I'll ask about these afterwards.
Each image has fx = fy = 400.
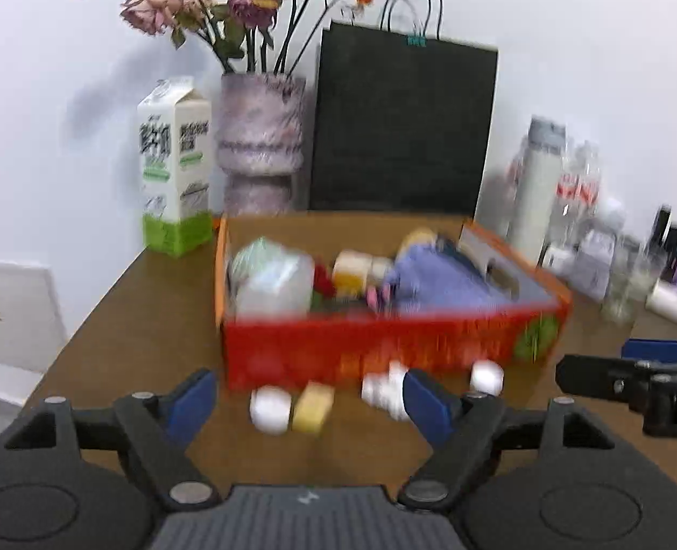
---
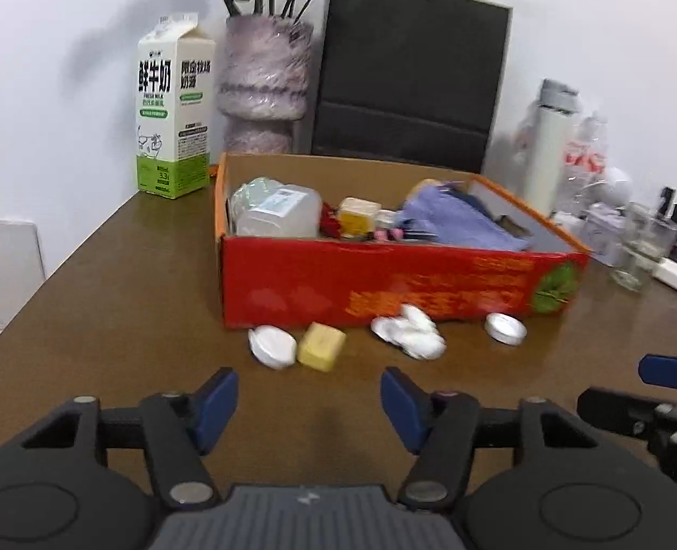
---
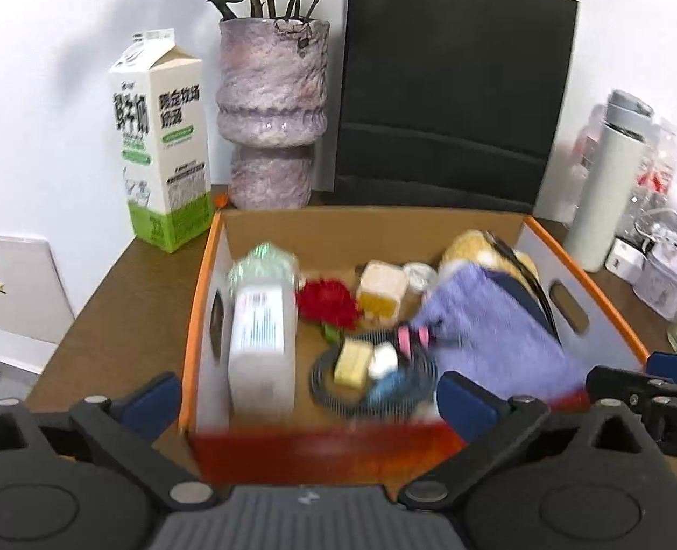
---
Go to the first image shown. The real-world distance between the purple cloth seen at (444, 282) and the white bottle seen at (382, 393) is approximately 5 in.
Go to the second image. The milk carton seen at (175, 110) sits 16 in from the camera.
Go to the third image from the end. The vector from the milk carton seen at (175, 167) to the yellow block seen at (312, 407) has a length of 13 in.
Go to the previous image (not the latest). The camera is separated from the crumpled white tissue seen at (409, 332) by 11 in.
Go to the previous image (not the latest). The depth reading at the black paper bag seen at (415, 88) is 20 in.
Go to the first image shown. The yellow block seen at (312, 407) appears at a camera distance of 11 in.
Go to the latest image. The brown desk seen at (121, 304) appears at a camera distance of 13 in.
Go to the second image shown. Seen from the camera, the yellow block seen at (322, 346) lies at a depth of 10 in.
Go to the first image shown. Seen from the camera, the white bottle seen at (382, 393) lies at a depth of 12 in.
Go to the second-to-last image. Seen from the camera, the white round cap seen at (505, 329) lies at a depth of 12 in.
